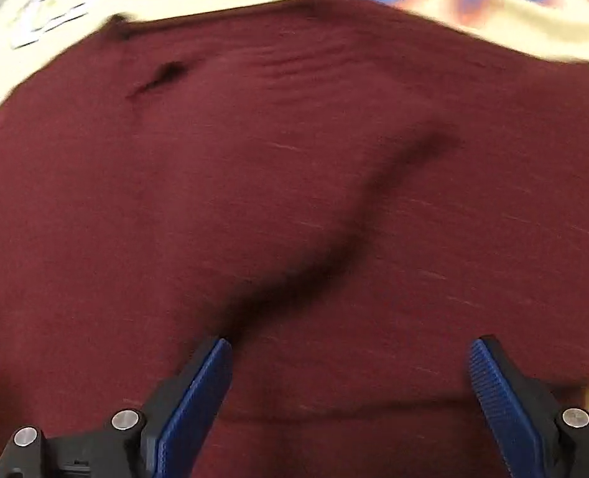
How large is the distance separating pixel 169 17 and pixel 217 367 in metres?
0.293

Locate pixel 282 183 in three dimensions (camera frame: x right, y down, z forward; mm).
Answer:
(-6, -26, 180)

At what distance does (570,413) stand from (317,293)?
0.386 ft

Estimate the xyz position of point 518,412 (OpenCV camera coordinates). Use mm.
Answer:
(49, 40, 70)

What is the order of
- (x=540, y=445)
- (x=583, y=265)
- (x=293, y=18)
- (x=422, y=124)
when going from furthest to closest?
(x=293, y=18), (x=422, y=124), (x=583, y=265), (x=540, y=445)

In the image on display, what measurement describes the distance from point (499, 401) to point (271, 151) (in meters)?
0.151

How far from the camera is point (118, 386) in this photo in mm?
189

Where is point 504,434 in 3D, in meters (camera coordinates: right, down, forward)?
(0.050, 0.049, 0.075)

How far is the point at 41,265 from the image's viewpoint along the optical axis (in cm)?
23.2

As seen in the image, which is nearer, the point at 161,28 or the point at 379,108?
the point at 379,108

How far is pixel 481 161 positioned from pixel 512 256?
4.6cm

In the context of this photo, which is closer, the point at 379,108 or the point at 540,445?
the point at 540,445

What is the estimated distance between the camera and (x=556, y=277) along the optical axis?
134 millimetres

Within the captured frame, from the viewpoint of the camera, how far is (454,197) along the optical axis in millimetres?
159

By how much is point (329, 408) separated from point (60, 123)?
288mm

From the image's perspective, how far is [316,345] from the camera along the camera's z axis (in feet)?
0.540

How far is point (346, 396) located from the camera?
0.156 m

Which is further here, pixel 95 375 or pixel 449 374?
pixel 95 375

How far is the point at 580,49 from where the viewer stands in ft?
0.556

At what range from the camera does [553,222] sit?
0.140 m

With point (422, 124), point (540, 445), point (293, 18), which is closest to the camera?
point (540, 445)

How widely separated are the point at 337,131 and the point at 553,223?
11.3 cm

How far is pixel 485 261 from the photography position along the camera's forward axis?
0.485 feet
